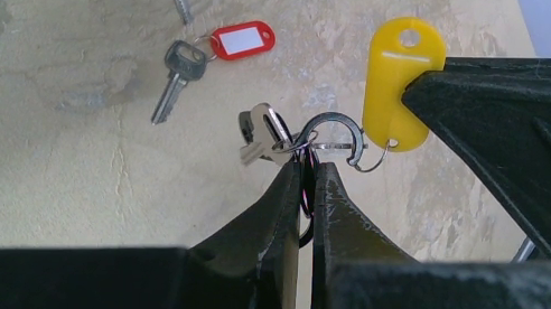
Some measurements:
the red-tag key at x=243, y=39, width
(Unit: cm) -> 2.1
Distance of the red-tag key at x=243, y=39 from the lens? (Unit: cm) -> 28.5
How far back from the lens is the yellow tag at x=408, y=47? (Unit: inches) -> 4.9
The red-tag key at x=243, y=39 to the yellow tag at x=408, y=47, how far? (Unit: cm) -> 18.1
